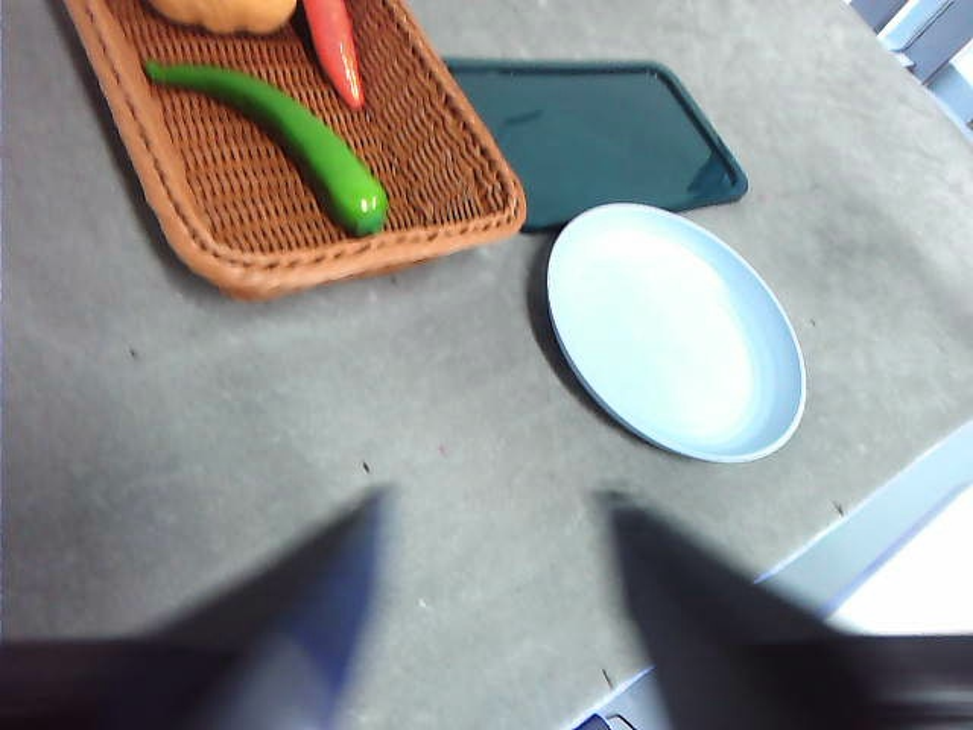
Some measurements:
In this wrist-cam shot, is the woven wicker basket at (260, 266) on the left or the right side of the fingers? -> Pretty sure it's left.
how far do the fingers have to go forward to get to the woven wicker basket
Roughly is fine. -> The woven wicker basket: 198 mm.
